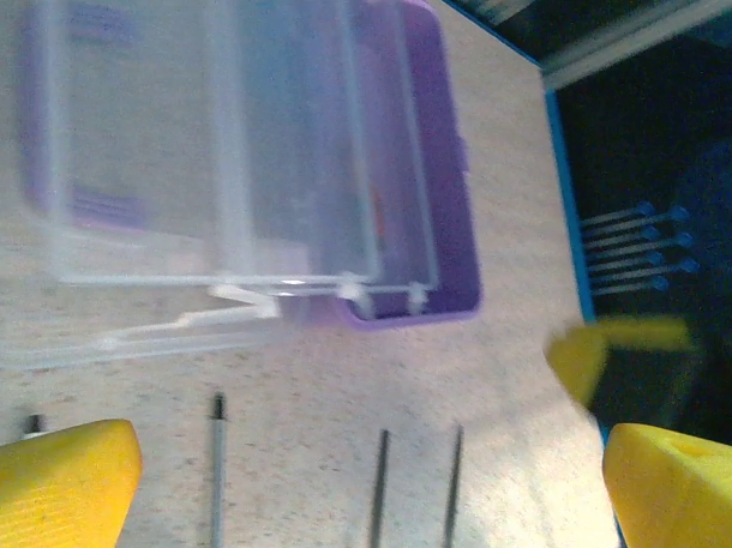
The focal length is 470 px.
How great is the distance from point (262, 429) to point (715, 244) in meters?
0.635

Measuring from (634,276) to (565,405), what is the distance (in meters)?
0.239

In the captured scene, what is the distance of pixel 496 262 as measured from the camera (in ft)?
1.742

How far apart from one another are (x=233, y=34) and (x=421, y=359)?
11.76 inches

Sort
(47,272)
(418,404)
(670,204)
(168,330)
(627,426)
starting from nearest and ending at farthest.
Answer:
(627,426) → (47,272) → (168,330) → (418,404) → (670,204)

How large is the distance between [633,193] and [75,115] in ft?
2.315

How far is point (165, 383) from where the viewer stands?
0.856 feet

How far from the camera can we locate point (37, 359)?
0.728 feet

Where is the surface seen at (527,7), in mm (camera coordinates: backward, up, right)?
(-626, 358, 217)

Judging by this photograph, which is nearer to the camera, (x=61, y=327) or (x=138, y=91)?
(x=61, y=327)

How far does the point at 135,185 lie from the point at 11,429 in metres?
0.139

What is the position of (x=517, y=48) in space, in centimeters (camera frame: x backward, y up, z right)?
(-70.7, 34.2, 23.0)

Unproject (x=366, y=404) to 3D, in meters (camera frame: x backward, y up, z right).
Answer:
(-0.361, -0.101, 0.000)

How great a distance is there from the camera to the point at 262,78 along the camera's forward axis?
34.5 cm

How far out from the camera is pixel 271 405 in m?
0.304

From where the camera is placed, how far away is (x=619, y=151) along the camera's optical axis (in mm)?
703

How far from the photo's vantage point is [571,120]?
2.478 feet

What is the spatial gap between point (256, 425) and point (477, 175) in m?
0.374

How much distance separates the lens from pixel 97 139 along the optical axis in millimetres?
258

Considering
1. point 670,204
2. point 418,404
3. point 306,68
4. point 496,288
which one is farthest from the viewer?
point 670,204

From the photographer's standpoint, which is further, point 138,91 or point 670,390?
point 138,91

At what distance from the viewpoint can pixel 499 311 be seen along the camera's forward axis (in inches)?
20.40

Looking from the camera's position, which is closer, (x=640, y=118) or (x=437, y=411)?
(x=437, y=411)
